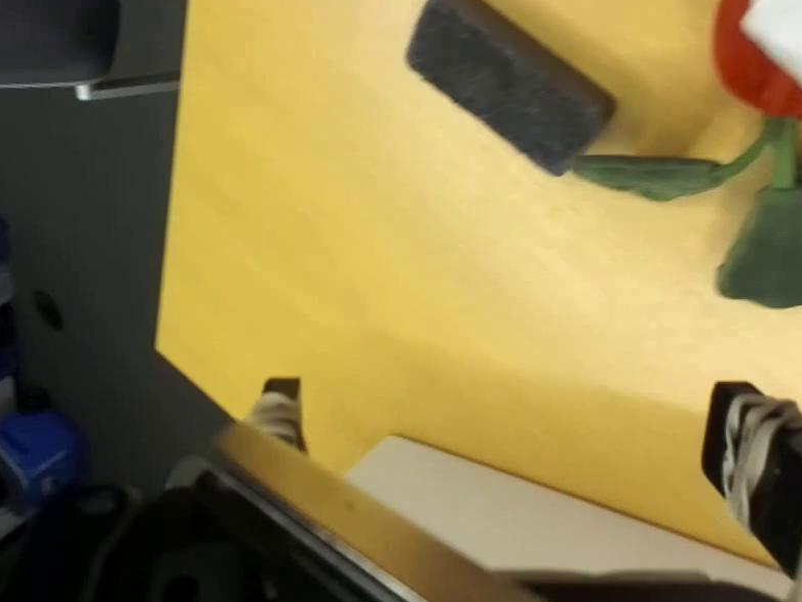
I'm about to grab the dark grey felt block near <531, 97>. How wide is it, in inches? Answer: ~2.1 in.
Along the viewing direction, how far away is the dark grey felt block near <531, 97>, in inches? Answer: ~16.8 in.
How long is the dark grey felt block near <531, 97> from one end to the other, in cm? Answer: ~12.5 cm.
